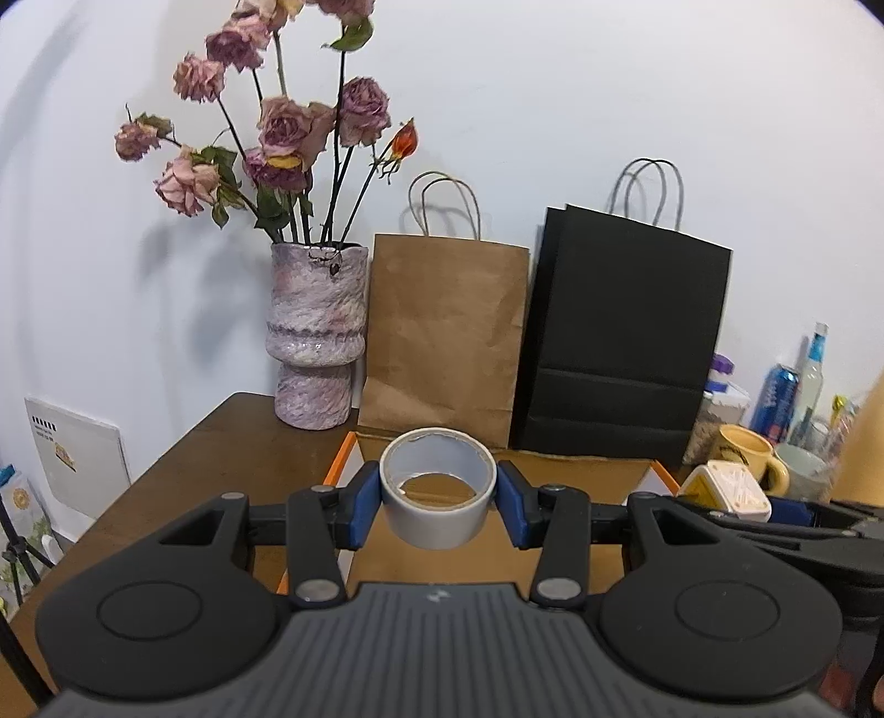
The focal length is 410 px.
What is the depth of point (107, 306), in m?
0.594
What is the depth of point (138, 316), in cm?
60.0
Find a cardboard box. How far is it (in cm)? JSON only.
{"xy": [489, 559], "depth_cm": 33.8}
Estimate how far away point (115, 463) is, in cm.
69.5
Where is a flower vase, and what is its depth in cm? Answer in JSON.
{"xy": [317, 300], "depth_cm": 45.8}
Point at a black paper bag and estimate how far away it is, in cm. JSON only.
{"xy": [627, 300], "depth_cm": 46.2}
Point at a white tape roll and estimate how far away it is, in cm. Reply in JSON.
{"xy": [419, 452], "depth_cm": 15.6}
